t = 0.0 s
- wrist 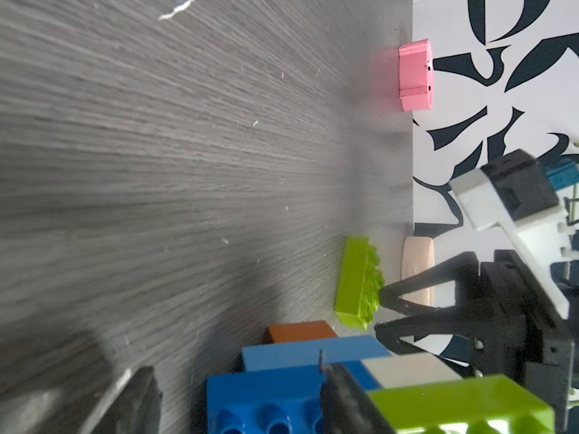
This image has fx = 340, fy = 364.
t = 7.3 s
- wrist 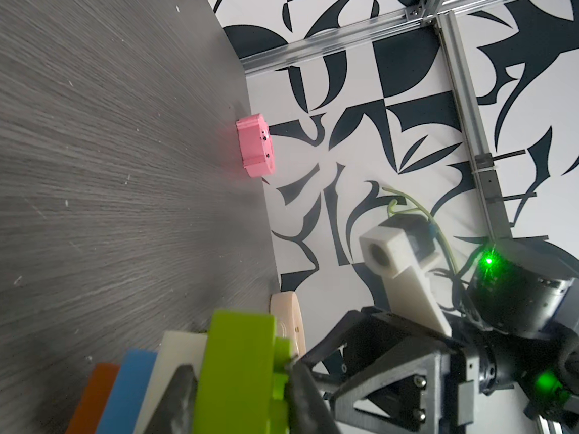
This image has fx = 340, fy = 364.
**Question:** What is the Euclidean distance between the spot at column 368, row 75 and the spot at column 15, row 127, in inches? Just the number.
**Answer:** 30

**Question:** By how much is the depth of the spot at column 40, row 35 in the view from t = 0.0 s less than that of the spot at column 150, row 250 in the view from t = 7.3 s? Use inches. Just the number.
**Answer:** 6

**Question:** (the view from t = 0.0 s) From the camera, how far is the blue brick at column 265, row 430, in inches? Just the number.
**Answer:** 5

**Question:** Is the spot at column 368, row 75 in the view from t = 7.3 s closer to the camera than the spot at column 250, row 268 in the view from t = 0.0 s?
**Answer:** No.

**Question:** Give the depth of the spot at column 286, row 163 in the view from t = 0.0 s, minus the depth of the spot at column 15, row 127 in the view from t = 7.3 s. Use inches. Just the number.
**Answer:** 3

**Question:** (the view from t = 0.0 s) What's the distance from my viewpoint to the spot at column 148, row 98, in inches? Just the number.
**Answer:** 4

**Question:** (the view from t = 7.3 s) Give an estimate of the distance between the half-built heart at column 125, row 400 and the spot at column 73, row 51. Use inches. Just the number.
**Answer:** 7

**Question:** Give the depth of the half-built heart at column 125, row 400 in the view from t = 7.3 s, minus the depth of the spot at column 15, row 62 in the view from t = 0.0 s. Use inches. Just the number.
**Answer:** 2

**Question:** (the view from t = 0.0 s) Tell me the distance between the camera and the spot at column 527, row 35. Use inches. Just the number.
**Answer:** 27

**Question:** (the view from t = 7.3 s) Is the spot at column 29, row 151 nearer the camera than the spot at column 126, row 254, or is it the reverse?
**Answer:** spot at column 29, row 151

